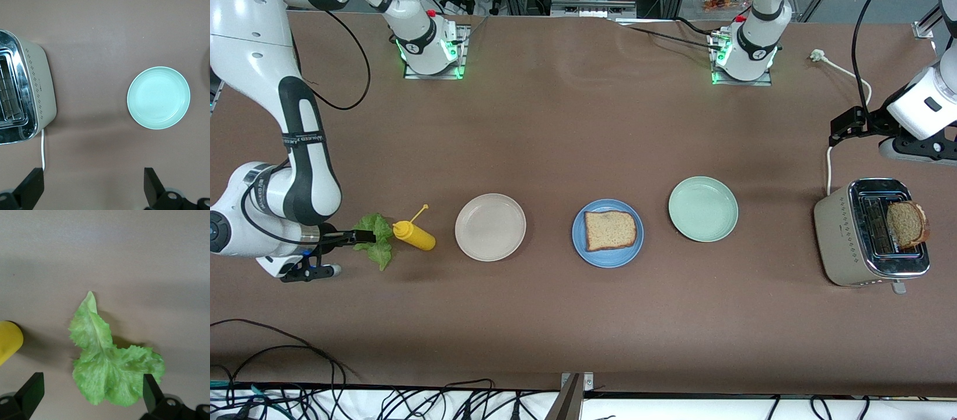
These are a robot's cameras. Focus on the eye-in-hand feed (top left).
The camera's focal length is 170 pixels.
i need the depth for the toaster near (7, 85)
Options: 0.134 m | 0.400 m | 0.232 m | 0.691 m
0.400 m
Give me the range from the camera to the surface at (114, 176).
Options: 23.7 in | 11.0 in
23.7 in
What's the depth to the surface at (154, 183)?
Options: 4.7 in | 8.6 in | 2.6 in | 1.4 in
4.7 in
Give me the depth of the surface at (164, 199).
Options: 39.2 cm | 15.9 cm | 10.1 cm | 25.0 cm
10.1 cm
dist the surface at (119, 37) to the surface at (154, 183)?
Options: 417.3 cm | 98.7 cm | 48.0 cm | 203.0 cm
48.0 cm
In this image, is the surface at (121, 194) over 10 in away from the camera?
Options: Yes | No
Yes
